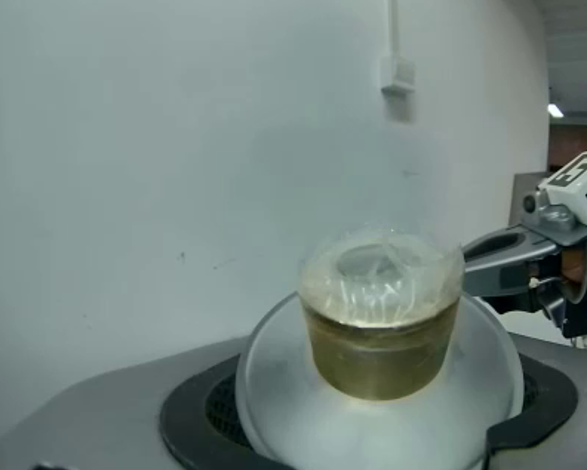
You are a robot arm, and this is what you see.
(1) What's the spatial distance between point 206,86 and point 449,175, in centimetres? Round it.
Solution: About 75 cm.
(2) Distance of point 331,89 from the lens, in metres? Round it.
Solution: It's 0.43 m away.
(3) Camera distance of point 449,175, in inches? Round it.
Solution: About 25 in.
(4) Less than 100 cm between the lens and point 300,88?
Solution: yes
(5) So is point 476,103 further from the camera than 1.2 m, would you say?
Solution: no
